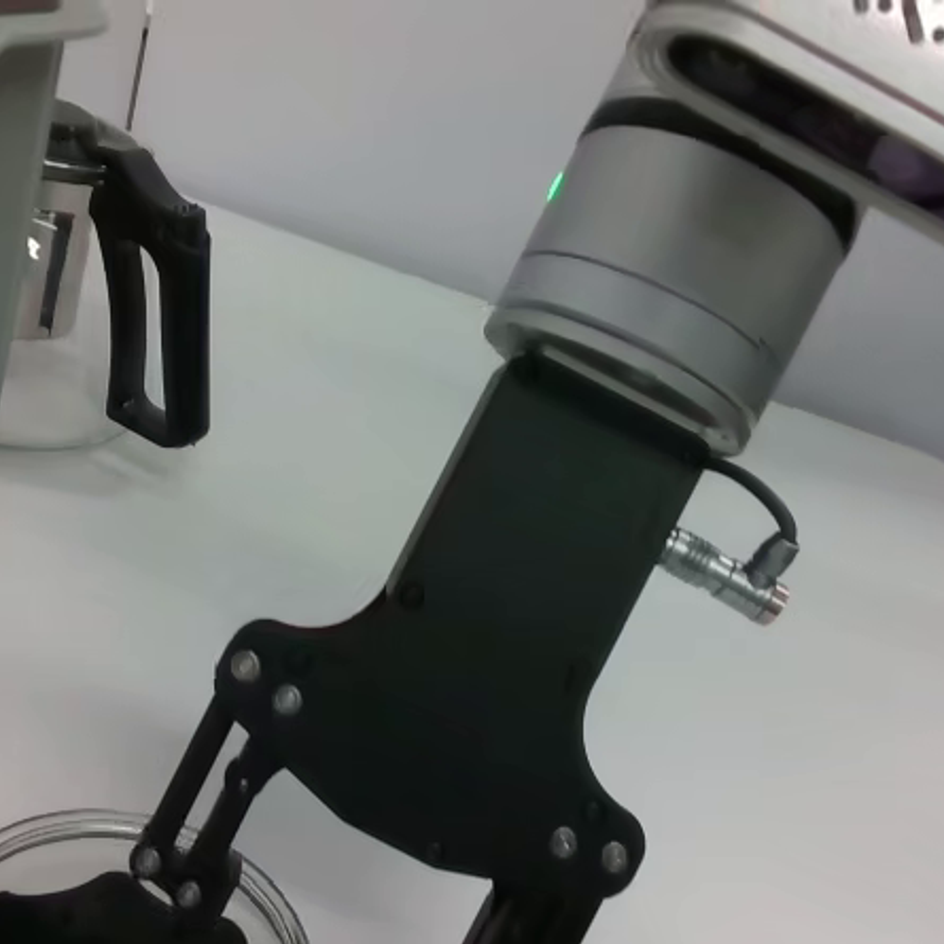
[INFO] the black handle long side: 106 millimetres
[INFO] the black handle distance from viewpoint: 461 millimetres
